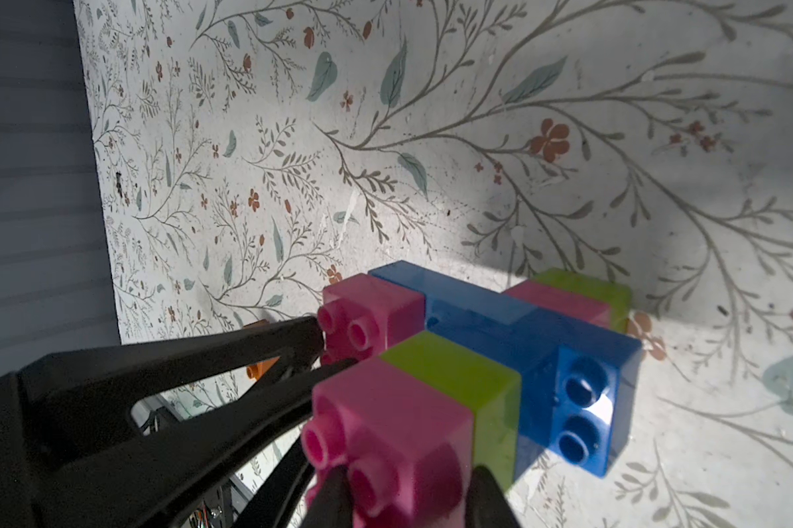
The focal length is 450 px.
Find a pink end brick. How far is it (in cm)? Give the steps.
Position in the image: (374, 312)
Opposite edges: (319, 322), (424, 308)
Apparent size = √((424 - 319)² + (322 - 308)²) = 106 px
Actual size ≈ 3.7 cm
Distance = focal length × actual size / apparent size = 450 × 3.7 / 106 = 15.7 cm
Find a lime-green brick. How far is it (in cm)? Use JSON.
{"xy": [449, 367], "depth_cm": 10.9}
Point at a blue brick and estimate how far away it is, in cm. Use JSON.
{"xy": [577, 362], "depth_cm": 11.7}
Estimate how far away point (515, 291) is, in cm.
16.0
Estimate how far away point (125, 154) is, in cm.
53.9
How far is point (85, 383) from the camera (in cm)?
11.2
